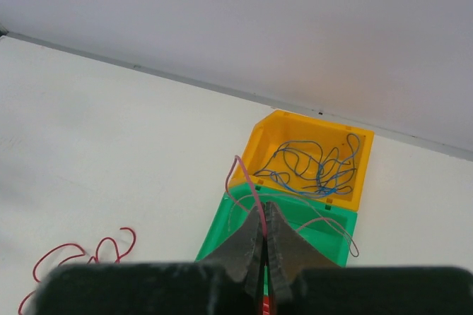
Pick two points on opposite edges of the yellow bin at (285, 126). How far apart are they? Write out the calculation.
True span ≈ 17.5 cm
Edge pixels: (247, 144), (365, 171)
Span in the image = √((365 - 247)² + (171 - 144)²) = 121 px
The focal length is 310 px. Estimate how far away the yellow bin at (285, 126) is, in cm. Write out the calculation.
Distance from the camera = focal length × true span / span in the image = 310 × 17.5 / 121 = 44.8 cm
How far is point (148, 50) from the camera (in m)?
0.591
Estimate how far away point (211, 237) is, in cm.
39.6
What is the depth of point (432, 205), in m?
0.437
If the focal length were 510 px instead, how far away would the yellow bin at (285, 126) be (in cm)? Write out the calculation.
Distance from the camera = focal length × true span / span in the image = 510 × 17.5 / 121 = 73.8 cm
